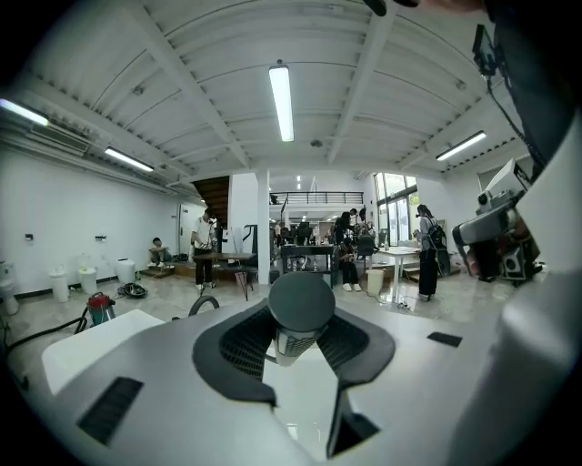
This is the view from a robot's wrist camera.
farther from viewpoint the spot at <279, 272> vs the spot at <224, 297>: The spot at <279, 272>.
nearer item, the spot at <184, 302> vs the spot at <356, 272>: The spot at <184, 302>.
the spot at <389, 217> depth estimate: 17.2 ft.
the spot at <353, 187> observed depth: 18.3 ft.
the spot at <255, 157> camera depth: 9.8 ft.
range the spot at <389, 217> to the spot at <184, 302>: 23.8 ft.
